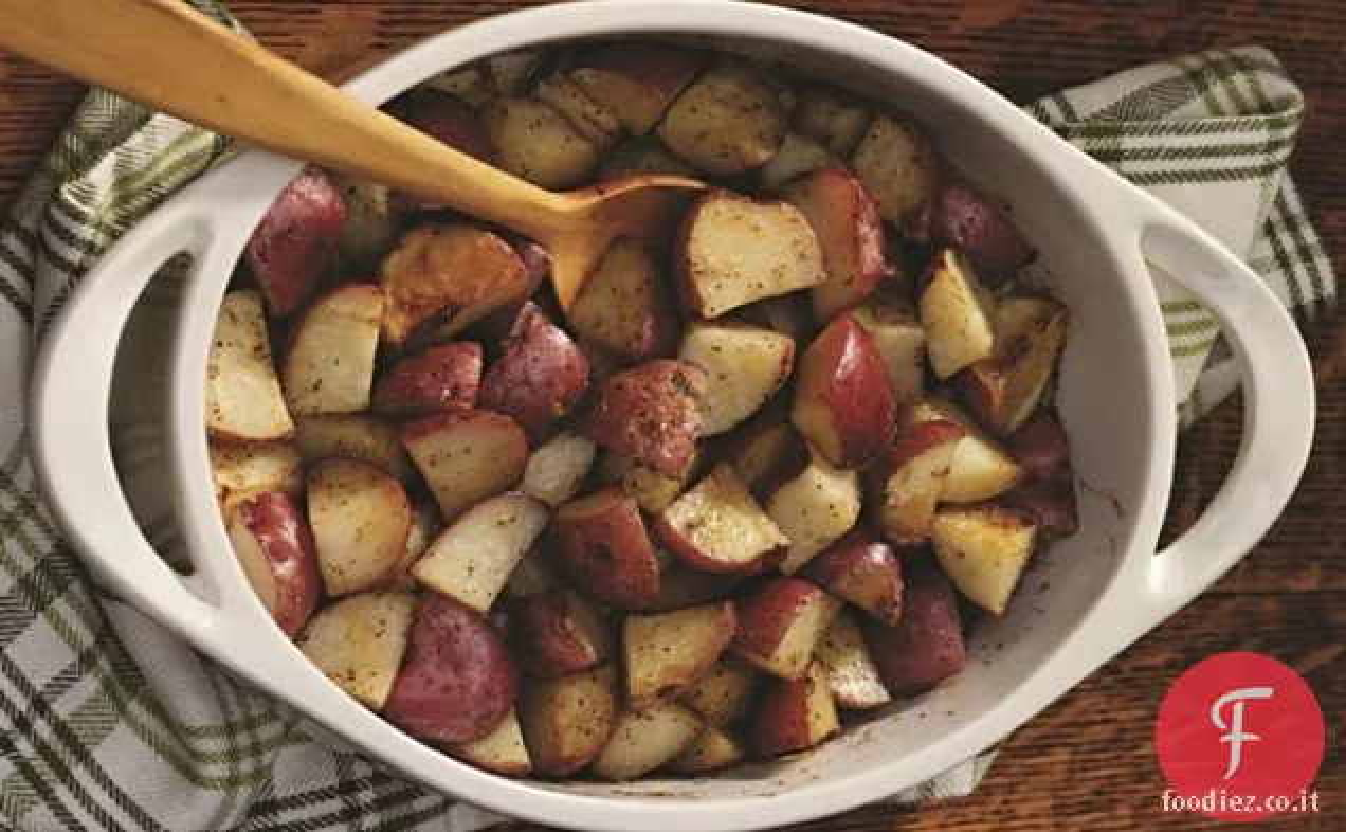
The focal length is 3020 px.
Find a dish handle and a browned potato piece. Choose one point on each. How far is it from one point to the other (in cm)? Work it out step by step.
Dish handle: at (1262, 401), depth ≈ 82.1 cm
Browned potato piece: at (447, 282), depth ≈ 77.0 cm
Offset in the image plane ≈ 22.0 cm
Depth offset = 82.1 - 77.0 = 5.1 cm
Total distance = √(offset in the image plane² + depth offset²) = √(22.0² + 5.1²) = 22.6 cm
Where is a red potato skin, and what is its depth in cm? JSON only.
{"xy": [297, 240], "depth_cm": 75.5}
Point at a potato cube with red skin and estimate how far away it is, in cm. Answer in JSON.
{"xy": [841, 238], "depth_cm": 80.0}
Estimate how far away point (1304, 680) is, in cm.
92.7
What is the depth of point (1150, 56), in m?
0.864
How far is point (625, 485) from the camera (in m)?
0.797
